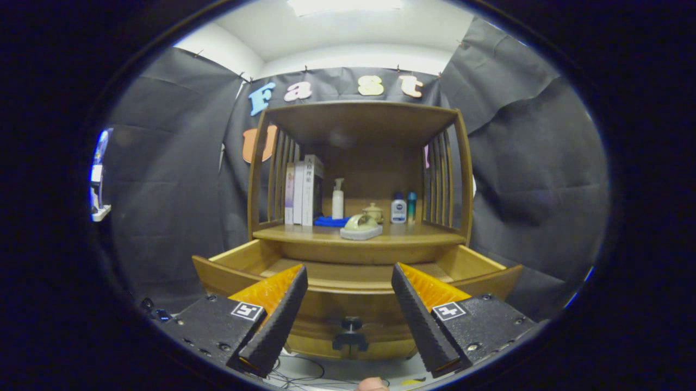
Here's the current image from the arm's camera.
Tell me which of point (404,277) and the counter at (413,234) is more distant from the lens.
My answer is the counter at (413,234).
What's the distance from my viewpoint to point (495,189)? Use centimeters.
Its depth is about 75.8 cm.
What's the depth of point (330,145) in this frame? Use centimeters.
The camera is 74.7 cm from point (330,145).
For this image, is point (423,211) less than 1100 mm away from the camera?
Yes
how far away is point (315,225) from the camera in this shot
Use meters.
Looks like 0.583 m.
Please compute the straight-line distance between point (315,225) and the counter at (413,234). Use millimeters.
Around 323 mm.
